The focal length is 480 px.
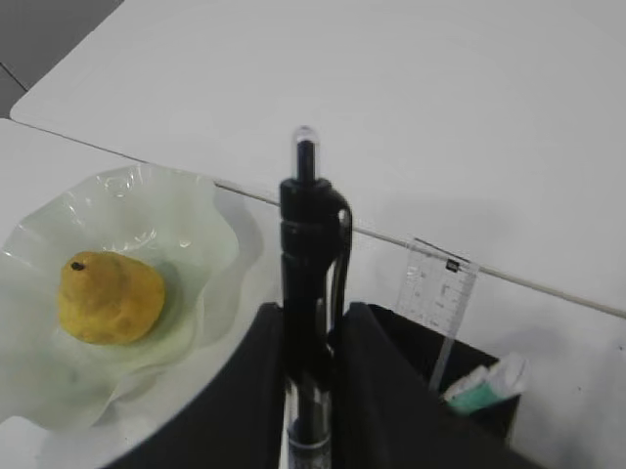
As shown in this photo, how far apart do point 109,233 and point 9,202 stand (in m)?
0.186

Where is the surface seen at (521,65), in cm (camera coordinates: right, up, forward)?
(18.9, 13.7, 44.1)

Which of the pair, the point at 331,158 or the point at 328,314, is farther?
the point at 331,158

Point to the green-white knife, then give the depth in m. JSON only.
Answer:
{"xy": [486, 385], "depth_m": 0.191}

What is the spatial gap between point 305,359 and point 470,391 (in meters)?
0.121

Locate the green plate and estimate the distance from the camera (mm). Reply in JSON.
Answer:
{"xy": [201, 221], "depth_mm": 388}

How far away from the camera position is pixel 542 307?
308 mm

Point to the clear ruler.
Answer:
[436, 291]

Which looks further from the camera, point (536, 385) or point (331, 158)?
point (331, 158)

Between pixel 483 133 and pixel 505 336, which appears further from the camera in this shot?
pixel 483 133

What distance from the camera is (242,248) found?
1.336ft

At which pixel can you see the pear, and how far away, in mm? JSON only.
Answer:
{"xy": [108, 298], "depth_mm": 331}

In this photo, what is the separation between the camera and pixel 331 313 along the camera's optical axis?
10.7 centimetres

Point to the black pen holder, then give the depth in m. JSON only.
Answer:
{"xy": [417, 337], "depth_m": 0.219}

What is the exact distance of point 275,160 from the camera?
459 mm

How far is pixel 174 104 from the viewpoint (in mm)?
566

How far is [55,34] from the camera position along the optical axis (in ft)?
3.123

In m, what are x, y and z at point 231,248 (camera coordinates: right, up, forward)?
(-0.061, -0.024, 0.351)

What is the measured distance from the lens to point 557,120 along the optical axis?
39.3 centimetres

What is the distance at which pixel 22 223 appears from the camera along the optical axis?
1.351ft

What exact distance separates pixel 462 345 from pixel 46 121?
610 mm

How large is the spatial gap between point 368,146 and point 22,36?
2.840 ft
